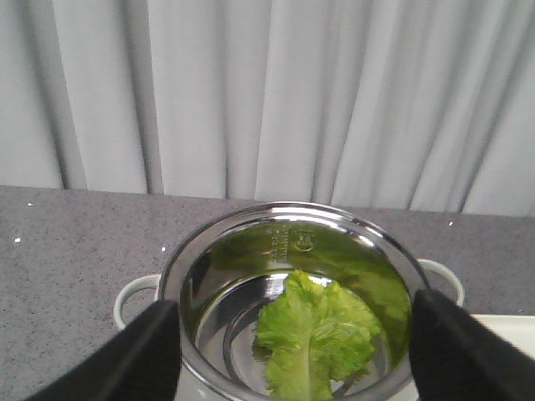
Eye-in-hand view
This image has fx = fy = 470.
Check the distance from my fingertips to the pot @ [229, 269].
The pot @ [229, 269] is 369 mm away.
